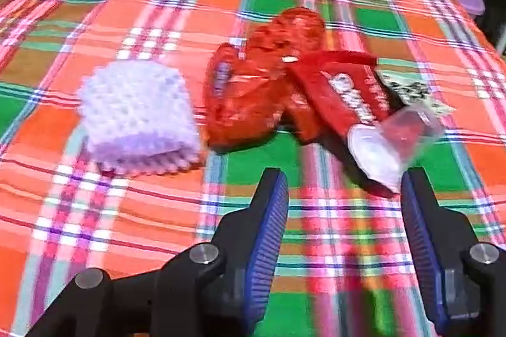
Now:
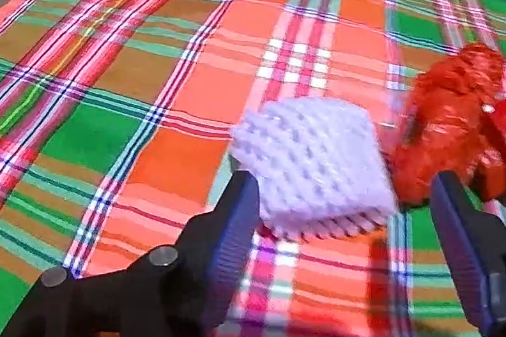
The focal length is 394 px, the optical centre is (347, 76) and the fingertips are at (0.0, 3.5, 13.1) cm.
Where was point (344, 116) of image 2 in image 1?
[150, 73]
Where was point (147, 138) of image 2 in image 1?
[29, 113]
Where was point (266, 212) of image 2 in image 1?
[90, 148]
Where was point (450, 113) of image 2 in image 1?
[252, 66]
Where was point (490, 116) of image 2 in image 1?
[291, 65]
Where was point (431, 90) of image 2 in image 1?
[248, 51]
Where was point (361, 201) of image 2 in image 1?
[163, 137]
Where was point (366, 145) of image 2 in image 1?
[170, 95]
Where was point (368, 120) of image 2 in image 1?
[177, 77]
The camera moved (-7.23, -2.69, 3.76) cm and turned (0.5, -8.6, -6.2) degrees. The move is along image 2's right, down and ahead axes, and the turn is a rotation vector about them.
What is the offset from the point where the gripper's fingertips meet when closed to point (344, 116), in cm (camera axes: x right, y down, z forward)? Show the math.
In image 1: (150, 73)
Lens distortion: too large to triangulate
Estimated depth: about 16.4 cm
Right of the camera = (x - centre x) * depth / focal length = (344 - 347) * 16.4 / 394 = -0.1 cm
Down from the camera = (y - centre y) * depth / focal length = (116 - 76) * 16.4 / 394 = 1.7 cm
From the fingertips = (right, down, depth) - fingertips = (-0.1, 1.7, 16.4) - (0.0, 3.5, 13.1) = (-0.1, -1.8, 3.3) cm
Is that point where the fingertips would close? no
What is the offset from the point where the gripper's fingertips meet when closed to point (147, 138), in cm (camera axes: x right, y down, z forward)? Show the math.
In image 1: (29, 113)
Lens distortion: too large to triangulate
Estimated depth: about 18.0 cm
Right of the camera: about -10.2 cm
Down from the camera: about 3.2 cm
From the fingertips = (right, down, depth) - fingertips = (-10.2, 3.2, 18.0) - (0.0, 3.5, 13.1) = (-10.2, -0.3, 4.9) cm
Is that point where the fingertips would close? no
